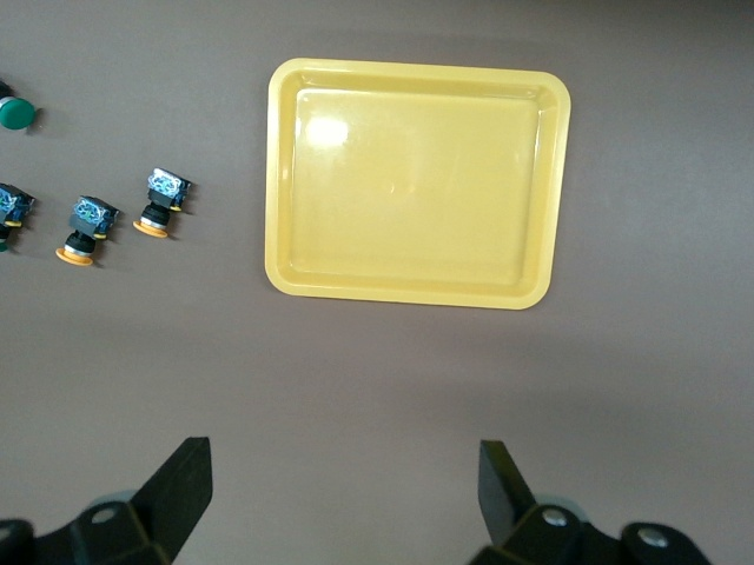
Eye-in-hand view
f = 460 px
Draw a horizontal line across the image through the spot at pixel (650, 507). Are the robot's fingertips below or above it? above
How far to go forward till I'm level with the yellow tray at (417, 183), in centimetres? ~39.9 centimetres
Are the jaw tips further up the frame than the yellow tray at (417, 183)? no
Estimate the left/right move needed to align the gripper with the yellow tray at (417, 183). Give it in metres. 0.059 metres right
